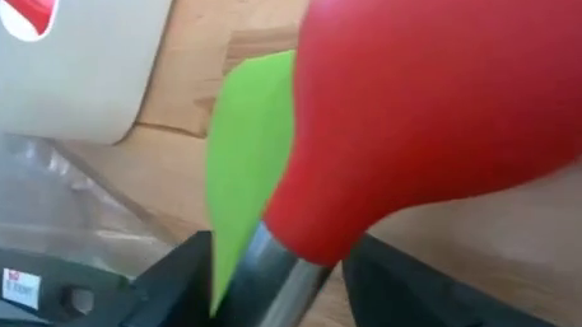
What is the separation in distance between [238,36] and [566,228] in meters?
0.12

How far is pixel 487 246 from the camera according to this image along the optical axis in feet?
0.34

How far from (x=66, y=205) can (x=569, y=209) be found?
226 mm

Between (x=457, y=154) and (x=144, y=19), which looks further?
(x=144, y=19)

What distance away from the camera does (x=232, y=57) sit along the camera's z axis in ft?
0.53

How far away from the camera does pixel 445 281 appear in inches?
3.06

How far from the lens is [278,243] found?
0.259ft

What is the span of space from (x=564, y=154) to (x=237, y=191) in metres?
0.10

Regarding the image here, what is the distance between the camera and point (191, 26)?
0.18m

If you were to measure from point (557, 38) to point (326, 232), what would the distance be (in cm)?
4.4

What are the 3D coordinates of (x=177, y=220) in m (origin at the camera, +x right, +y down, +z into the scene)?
(-0.046, 0.023, 0.165)

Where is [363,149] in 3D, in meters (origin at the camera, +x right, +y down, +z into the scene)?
(0.012, -0.002, 0.070)

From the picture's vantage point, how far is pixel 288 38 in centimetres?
14.6

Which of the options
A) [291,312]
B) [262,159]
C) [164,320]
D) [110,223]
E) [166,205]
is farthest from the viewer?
[110,223]

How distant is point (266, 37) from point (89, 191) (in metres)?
0.13

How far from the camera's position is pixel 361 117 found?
7.0 centimetres

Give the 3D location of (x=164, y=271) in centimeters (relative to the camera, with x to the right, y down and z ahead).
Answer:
(-2.4, 2.0, 7.6)

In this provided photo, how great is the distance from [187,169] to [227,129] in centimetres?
2.8

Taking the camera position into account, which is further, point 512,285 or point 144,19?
point 144,19

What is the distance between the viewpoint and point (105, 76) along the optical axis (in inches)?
6.36

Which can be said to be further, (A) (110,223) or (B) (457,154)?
(A) (110,223)

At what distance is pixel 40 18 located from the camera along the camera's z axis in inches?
7.92

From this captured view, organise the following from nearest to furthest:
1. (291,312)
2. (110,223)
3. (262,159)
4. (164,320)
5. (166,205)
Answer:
(164,320) < (291,312) < (262,159) < (166,205) < (110,223)
